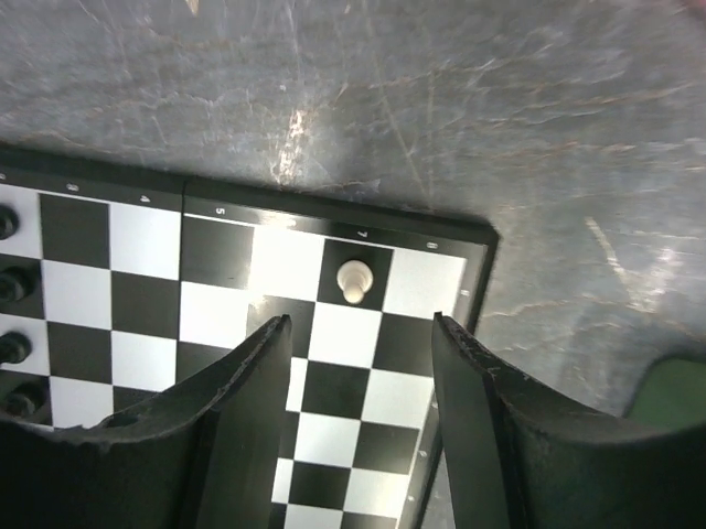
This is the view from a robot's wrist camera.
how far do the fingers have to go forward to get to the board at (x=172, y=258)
0.061 metres

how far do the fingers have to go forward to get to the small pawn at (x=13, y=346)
0.035 metres

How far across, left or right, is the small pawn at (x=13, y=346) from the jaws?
left: 0.168 metres

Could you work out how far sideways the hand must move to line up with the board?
left: 0.087 metres

